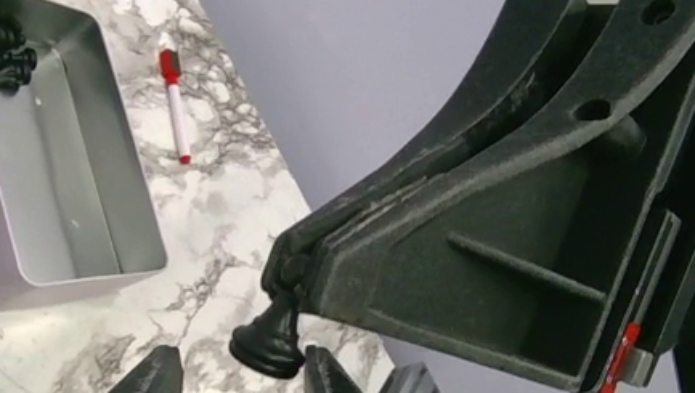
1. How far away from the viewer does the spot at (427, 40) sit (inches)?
Roughly 26.1 inches from the viewpoint.
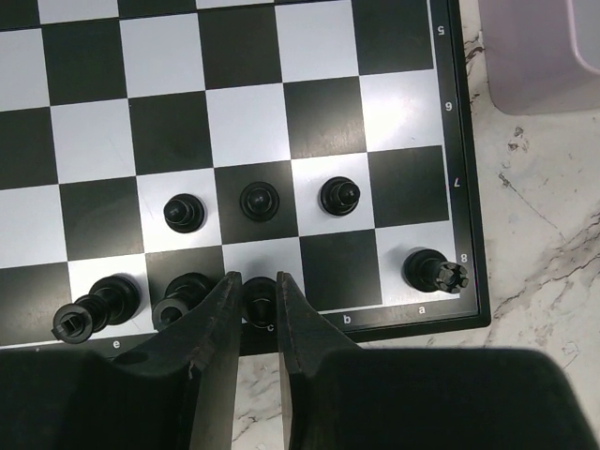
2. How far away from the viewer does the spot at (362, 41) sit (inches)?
Roughly 6.6 inches from the viewpoint.
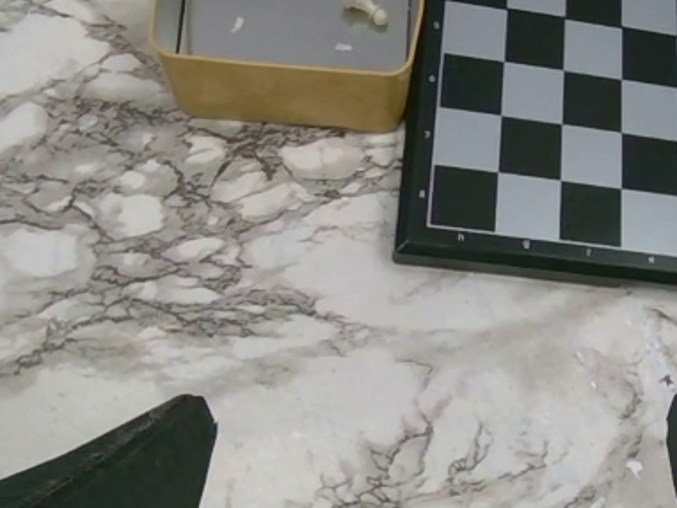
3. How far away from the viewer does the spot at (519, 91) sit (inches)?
Roughly 15.4 inches from the viewpoint.
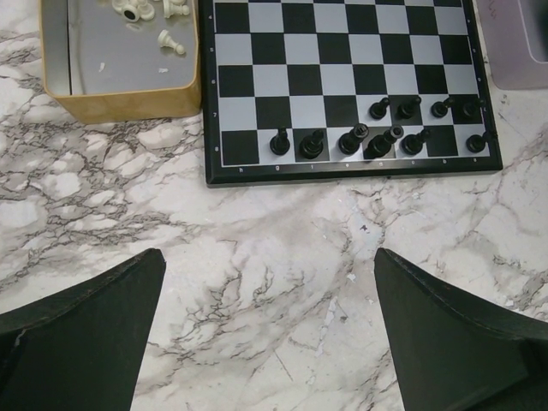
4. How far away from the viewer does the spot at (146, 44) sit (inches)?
Roughly 13.8 inches from the viewpoint.
